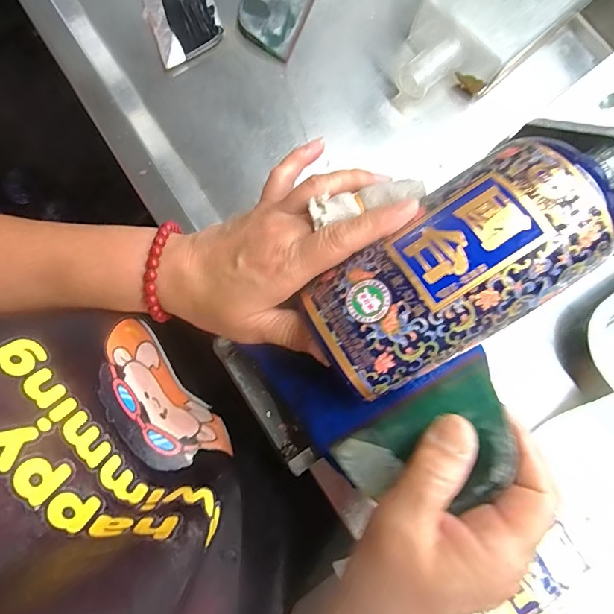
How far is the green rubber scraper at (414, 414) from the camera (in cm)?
22.2
